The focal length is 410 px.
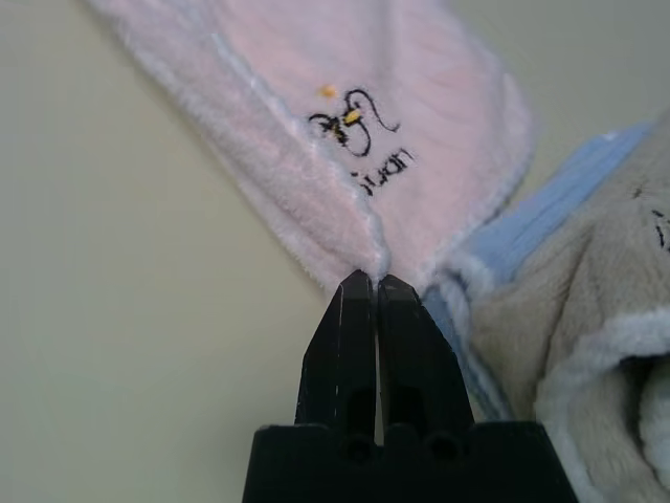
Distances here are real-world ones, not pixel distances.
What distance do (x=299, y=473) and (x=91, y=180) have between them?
0.487 ft

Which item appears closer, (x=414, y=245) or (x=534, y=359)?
(x=534, y=359)

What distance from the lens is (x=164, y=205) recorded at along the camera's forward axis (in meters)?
0.165

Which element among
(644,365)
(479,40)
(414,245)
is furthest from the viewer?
(479,40)

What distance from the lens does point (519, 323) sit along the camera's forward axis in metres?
0.126

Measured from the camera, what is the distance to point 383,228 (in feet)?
0.528

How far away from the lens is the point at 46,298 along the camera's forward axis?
144 mm

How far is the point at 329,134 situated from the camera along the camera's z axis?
0.570 ft

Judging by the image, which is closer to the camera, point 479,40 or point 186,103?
point 186,103

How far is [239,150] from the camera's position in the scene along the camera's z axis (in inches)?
6.37

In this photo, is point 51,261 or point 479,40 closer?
point 51,261

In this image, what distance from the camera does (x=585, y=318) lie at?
0.369 feet

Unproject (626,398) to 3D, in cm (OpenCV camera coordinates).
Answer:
(8.7, 4.2, 11.7)

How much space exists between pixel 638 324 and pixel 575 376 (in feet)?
0.074

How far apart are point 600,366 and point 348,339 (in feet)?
0.234

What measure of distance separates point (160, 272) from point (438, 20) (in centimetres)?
19.0

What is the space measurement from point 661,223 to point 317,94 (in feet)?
0.448

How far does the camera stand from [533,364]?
122 millimetres

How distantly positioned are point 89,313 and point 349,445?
120mm

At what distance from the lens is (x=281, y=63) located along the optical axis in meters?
0.183

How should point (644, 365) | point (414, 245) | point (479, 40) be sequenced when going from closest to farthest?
point (644, 365) < point (414, 245) < point (479, 40)

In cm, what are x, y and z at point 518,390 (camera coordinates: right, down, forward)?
(5.9, 4.3, 12.6)

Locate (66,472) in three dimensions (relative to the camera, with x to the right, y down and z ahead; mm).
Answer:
(-84, 70, 130)
